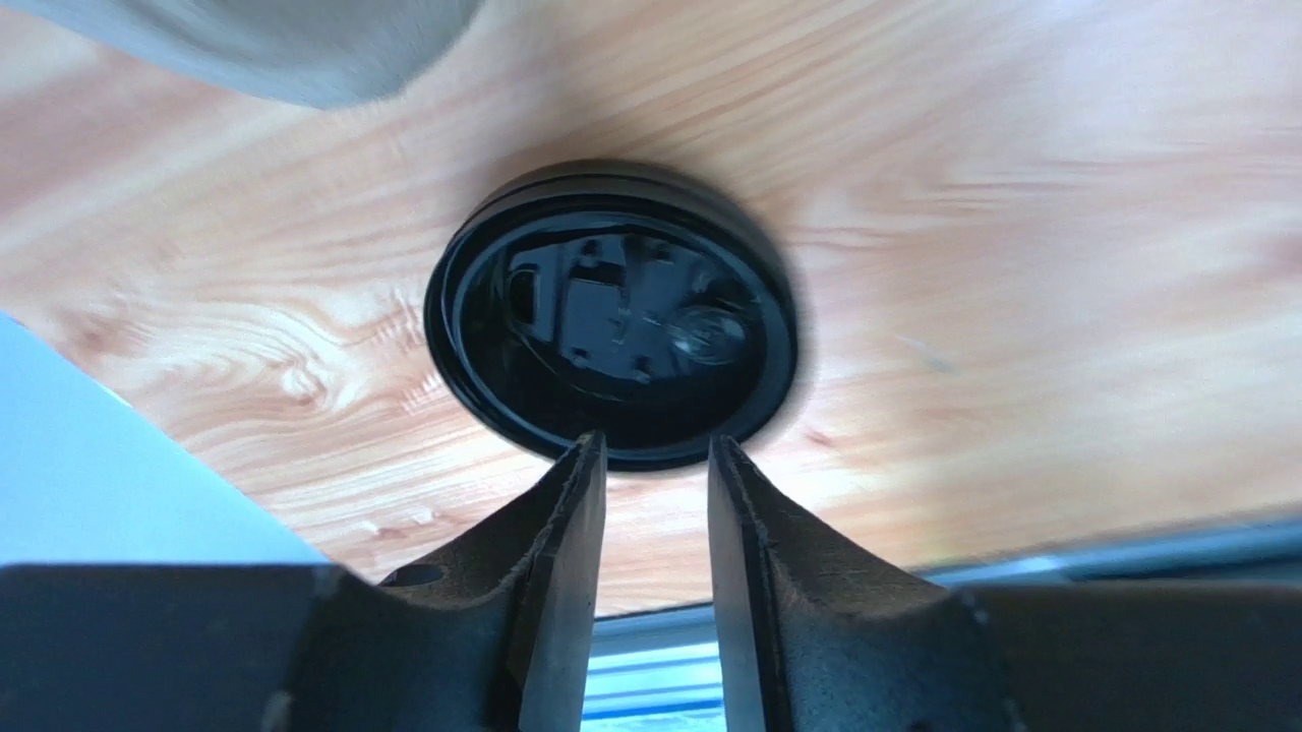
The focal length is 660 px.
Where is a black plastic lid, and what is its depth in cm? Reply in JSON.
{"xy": [612, 308], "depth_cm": 16.8}
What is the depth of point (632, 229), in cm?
14.9
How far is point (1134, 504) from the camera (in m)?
0.230
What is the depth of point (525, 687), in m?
0.066
